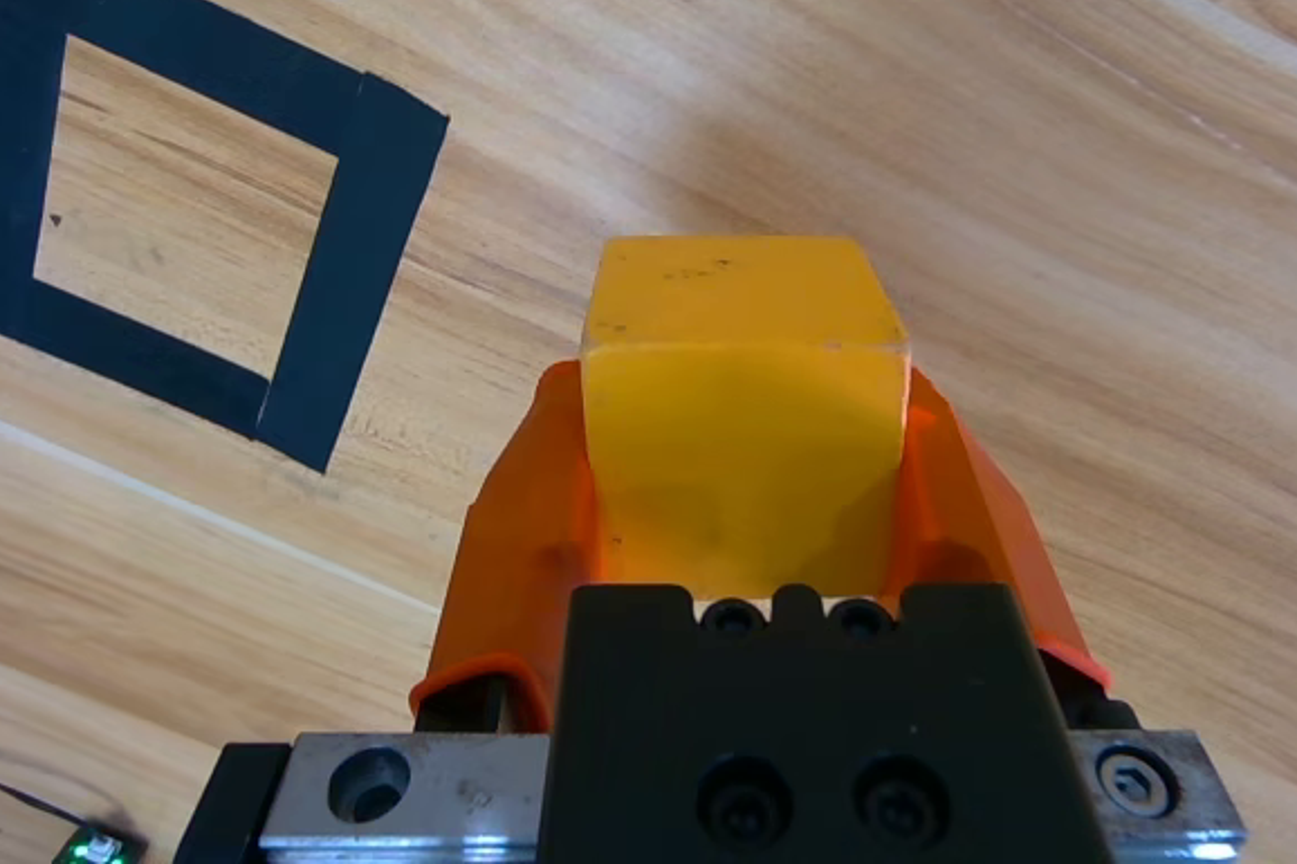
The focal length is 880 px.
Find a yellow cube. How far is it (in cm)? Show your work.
Position in the image: (746, 357)
Opposite edges: (586, 418), (903, 418)
Size in the image = 903 - 586 = 317 px
True size ≈ 4.2 cm
Depth = focal length × true size / size in the image = 880 × 4.2 / 317 = 11.7 cm
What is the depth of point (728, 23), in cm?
17.5
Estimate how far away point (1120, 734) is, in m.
0.081
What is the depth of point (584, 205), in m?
0.193
